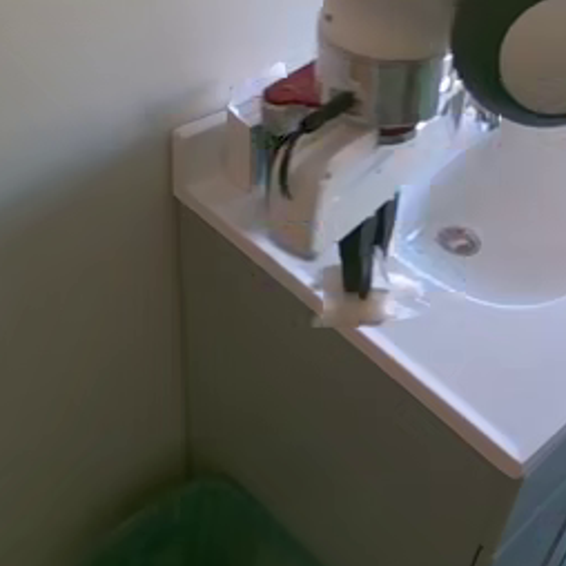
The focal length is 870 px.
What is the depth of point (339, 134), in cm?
54.5
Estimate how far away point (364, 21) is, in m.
0.52
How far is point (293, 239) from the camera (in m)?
0.56
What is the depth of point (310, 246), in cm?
55.5
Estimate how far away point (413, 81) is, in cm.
53.7
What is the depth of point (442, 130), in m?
0.66
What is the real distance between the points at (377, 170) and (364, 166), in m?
0.02
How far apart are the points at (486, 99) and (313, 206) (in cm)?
13.5
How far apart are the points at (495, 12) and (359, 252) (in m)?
0.27
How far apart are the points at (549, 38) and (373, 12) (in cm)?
13.0
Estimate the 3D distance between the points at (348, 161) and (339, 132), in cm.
1.9
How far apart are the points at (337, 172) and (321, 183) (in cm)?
1.6
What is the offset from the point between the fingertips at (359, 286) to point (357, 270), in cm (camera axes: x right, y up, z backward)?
-0.1, 1.3, 2.6
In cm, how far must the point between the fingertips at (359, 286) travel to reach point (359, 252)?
5.1
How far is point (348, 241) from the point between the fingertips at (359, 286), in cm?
5.7
